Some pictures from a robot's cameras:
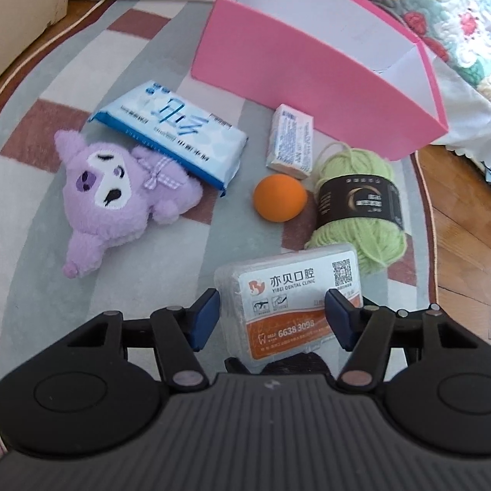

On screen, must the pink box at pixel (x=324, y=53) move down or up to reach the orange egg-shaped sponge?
down
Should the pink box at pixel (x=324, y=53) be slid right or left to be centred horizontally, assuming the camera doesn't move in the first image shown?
left
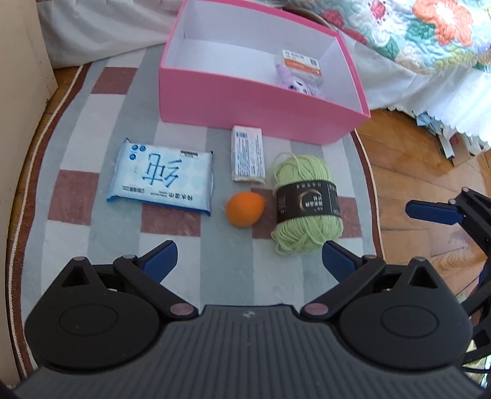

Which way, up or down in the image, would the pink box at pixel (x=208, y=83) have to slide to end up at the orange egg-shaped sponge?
down
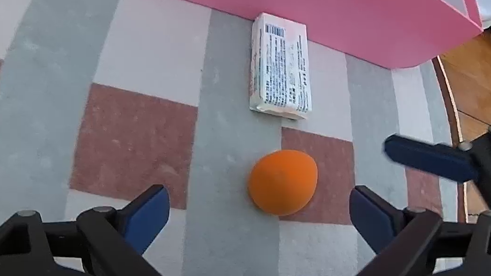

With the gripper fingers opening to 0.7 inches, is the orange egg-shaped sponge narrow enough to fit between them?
No
